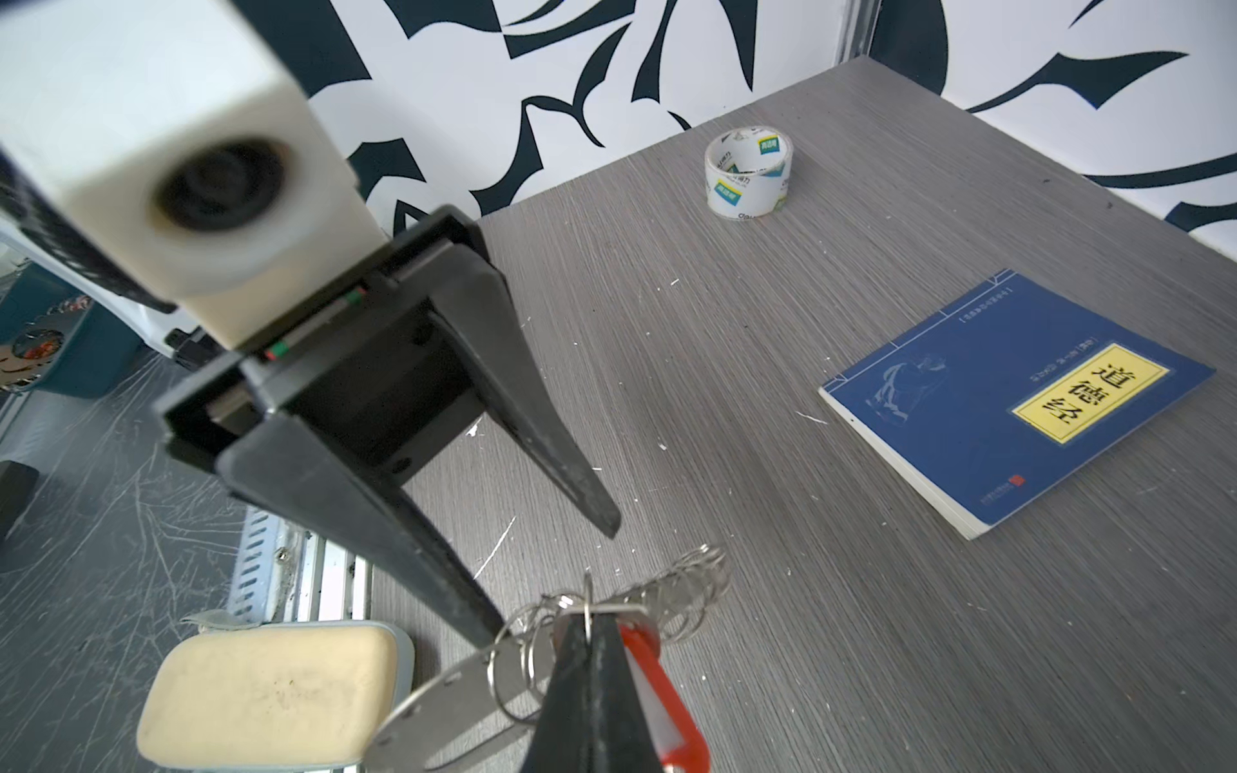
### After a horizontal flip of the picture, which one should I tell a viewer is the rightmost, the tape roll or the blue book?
the tape roll

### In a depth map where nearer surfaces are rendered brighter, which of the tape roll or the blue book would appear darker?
the tape roll

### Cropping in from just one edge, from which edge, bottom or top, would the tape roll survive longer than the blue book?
bottom

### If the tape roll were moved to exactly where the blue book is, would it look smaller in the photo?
no

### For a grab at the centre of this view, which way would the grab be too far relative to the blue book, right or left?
left

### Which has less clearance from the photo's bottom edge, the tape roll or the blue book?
the blue book

